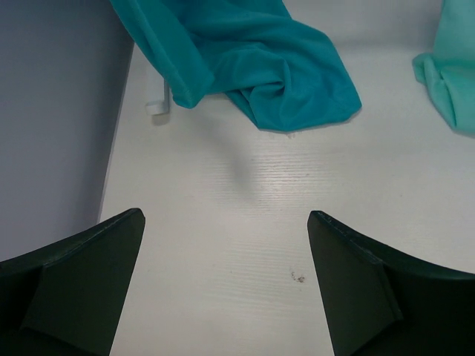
Prompt: How much more must the gripper move forward for its fingers to be level with the cloth at (241, 48) in inches? Digits only.
Response: 13.1

Prompt: For alignment with the cloth at (241, 48), is a left correction of the hand required? Reply YES or NO.
Response: NO

